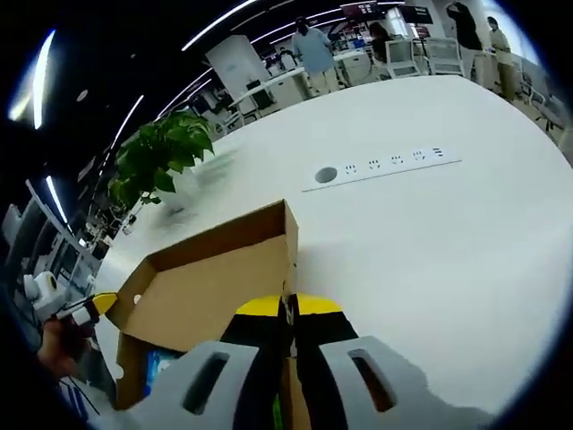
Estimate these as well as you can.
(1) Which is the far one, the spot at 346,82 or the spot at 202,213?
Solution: spot at 346,82
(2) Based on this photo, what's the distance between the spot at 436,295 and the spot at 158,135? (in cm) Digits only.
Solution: 61.1
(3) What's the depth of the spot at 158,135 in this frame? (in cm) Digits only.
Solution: 37.7
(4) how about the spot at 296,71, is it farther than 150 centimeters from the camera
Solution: yep
